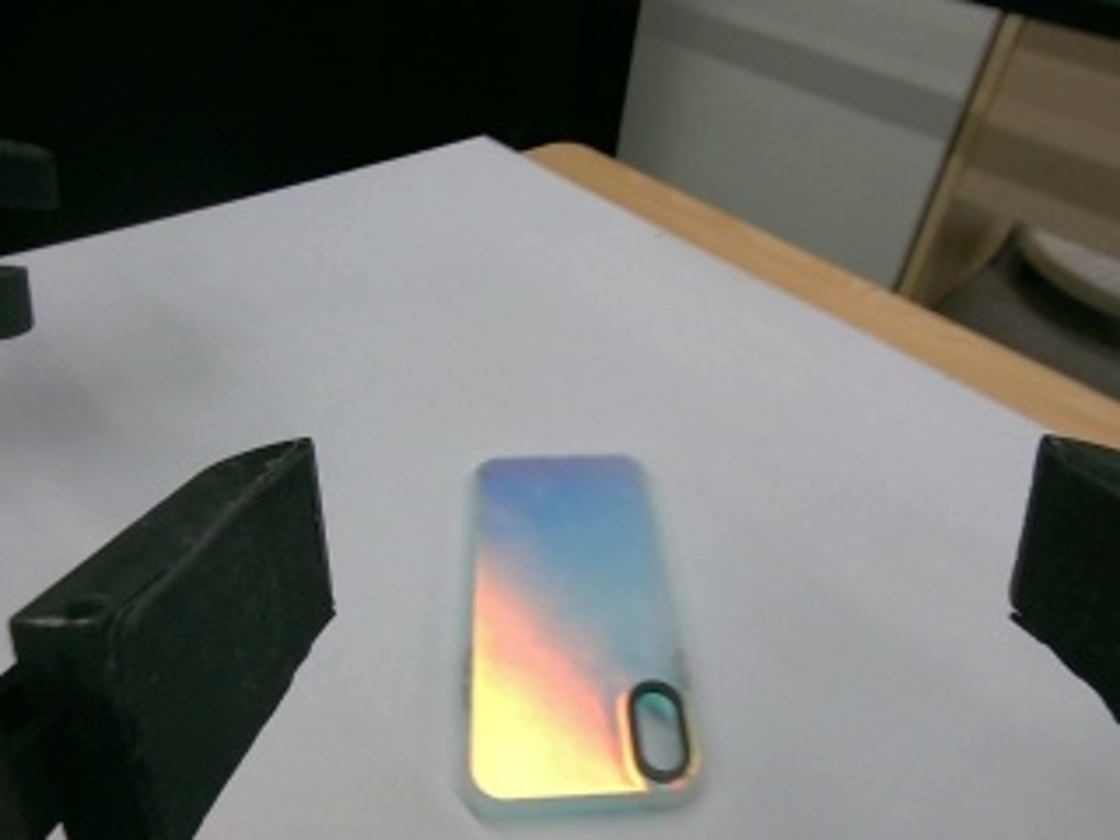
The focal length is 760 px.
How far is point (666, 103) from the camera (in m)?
1.740
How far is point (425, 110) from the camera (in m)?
1.472
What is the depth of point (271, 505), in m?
0.079
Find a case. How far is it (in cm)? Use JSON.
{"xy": [572, 621], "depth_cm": 27.5}
